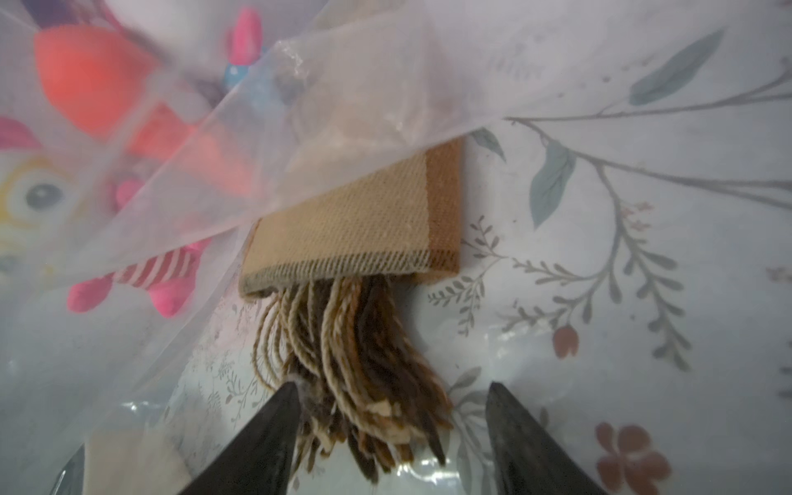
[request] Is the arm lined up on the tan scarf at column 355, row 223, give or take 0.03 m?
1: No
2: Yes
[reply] 1
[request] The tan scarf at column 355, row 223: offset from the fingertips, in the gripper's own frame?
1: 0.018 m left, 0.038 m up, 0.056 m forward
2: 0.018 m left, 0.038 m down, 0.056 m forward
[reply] 1
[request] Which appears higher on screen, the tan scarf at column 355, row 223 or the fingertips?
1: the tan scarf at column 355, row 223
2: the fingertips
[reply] 1
